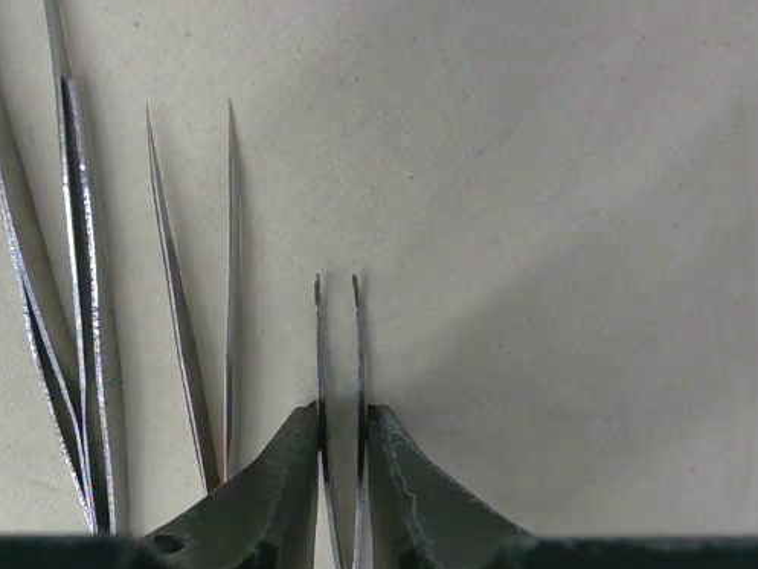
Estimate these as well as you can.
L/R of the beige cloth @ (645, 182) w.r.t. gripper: Right.
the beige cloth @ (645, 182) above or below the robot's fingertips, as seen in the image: Above.
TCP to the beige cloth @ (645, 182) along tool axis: 27 mm.
